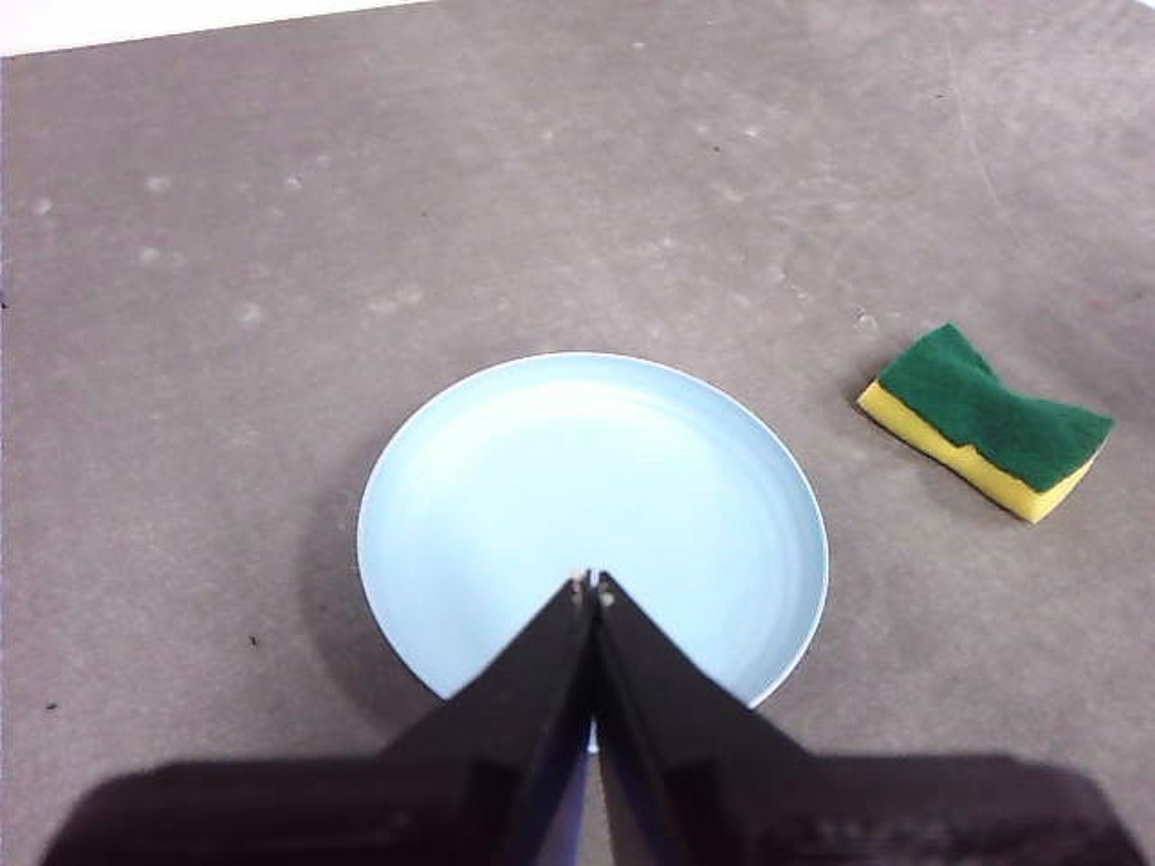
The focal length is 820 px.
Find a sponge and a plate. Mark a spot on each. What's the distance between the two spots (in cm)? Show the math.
Sponge: pixel (1024, 450), depth ≈ 40.7 cm
Plate: pixel (547, 468), depth ≈ 40.0 cm
Offset in the image plane ≈ 23.5 cm
Depth offset = 40.7 - 40.0 = 0.7 cm
Distance = √(offset in the image plane² + depth offset²) = √(23.5² + 0.7²) = 23.5 cm
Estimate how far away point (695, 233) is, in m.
0.55
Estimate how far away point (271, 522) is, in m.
0.37
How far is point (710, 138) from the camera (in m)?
0.63
